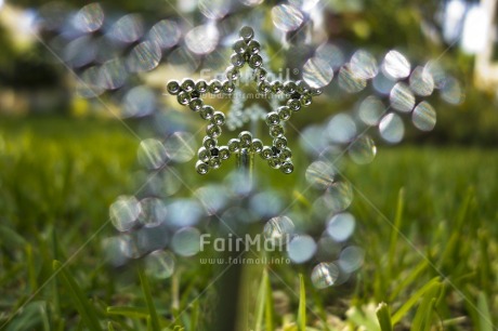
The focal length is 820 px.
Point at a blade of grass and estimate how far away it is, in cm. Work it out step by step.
Pixel: (395, 232)
Opposite edges: (390, 277), (403, 188)
Size in the image = √((403 − 390)² + (277 − 188)²) = 90 px
Physical size ≈ 5.1 cm
Depth = focal length × physical size / size in the image = 820 × 5.1 / 90 = 46.5 cm
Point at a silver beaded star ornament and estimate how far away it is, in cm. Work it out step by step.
Pixel: (228, 88)
Opposite edges: (234, 42), (283, 172)
Size in the image = √((283 − 234)² + (172 − 42)²) = 139 px
Physical size ≈ 6.1 cm
Depth = focal length × physical size / size in the image = 820 × 6.1 / 139 = 36.0 cm
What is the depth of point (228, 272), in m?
0.325
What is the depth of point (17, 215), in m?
0.588
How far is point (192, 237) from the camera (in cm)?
56.8
